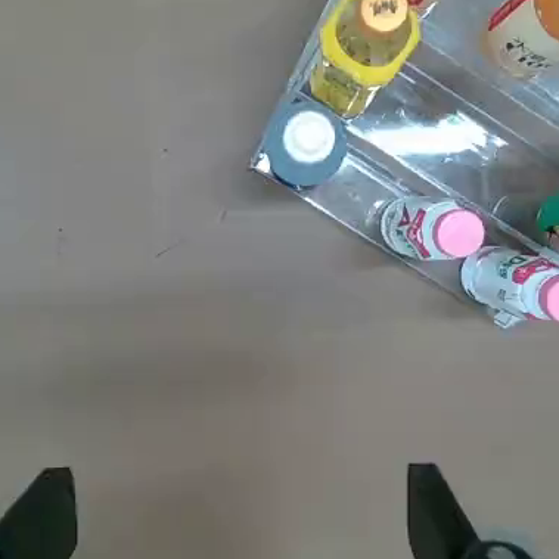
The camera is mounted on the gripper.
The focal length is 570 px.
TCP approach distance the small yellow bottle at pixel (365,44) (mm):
232
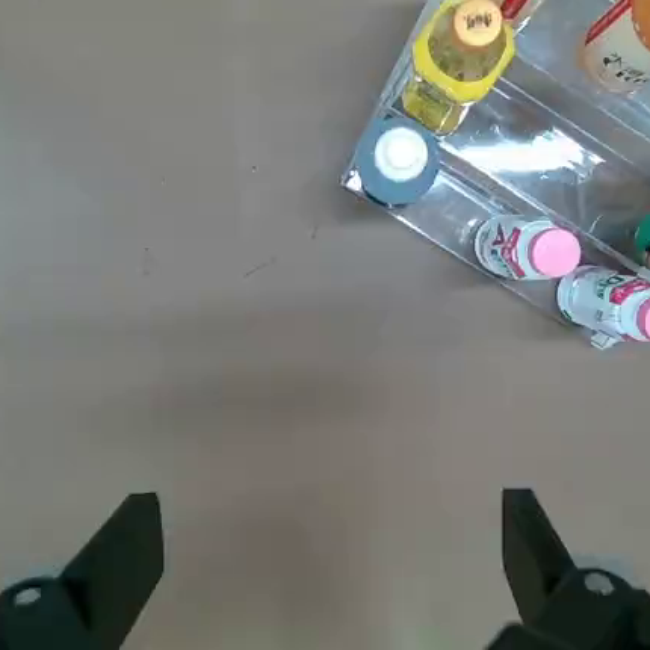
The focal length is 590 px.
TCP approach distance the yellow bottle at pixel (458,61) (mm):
234
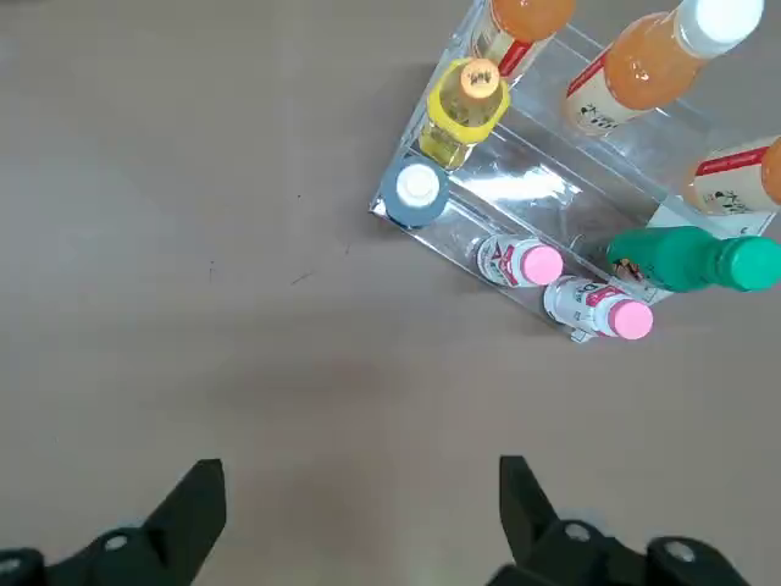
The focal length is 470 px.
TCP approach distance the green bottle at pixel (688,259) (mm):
280
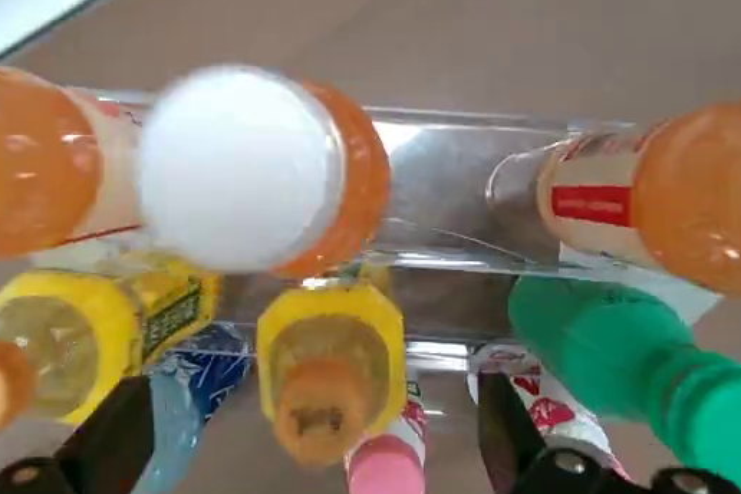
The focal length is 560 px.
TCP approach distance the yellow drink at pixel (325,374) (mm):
18
